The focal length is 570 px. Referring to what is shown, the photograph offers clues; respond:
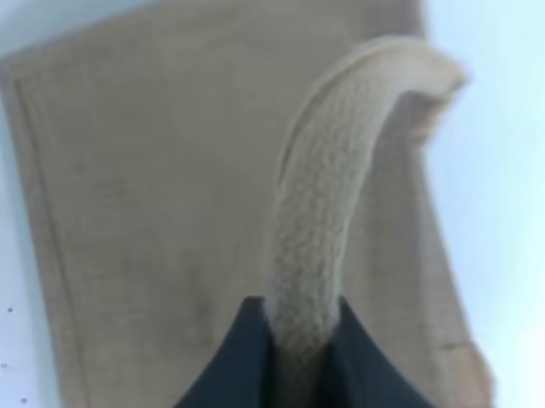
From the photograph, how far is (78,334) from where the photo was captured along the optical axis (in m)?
0.384

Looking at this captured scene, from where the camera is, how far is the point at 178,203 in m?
0.371

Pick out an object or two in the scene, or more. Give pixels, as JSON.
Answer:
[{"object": "handle", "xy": [330, 225]}]

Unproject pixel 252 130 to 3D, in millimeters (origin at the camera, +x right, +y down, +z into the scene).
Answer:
(-13, -46, 362)

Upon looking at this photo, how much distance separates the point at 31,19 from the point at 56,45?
2.5 cm

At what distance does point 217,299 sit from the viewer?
37.2 cm

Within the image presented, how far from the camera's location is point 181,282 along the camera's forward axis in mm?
374

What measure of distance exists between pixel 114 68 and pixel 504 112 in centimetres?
25.6

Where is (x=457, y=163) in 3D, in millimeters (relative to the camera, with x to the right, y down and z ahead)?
(120, -26, 373)

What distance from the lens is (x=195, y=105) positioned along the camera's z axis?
0.367 meters

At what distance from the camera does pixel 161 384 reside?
0.380 m

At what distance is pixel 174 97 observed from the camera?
36.9cm

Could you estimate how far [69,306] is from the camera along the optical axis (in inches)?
15.13

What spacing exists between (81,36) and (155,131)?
0.268 ft

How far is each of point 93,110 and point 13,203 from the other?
0.083 m
